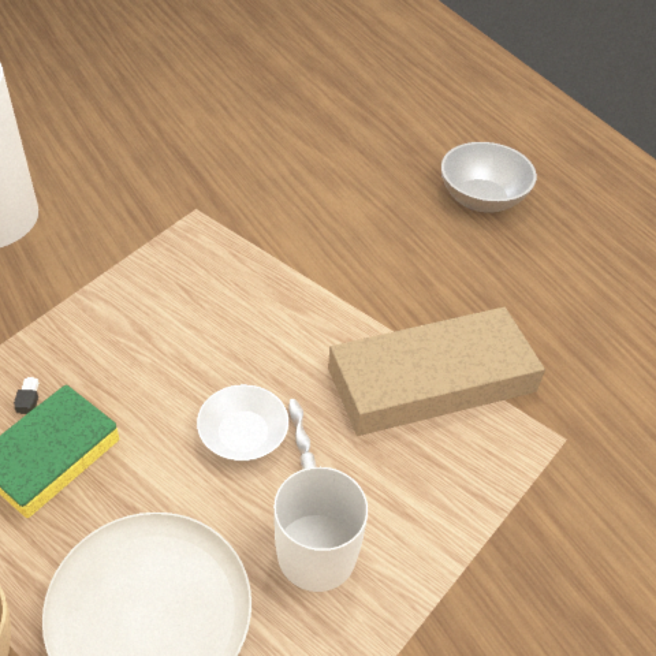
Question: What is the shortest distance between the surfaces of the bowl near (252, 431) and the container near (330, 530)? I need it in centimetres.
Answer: 5.8

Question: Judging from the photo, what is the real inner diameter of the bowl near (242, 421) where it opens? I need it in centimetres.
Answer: 7.8

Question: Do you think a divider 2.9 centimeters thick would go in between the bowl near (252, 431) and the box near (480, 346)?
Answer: yep

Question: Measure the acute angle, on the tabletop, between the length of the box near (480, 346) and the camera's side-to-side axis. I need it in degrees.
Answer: 19

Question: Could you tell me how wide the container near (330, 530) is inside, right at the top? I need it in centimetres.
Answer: 6.7

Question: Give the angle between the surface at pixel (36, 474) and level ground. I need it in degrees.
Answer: 0

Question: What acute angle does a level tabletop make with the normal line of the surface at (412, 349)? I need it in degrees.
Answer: 90

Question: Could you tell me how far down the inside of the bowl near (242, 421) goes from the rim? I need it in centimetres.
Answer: 1.5

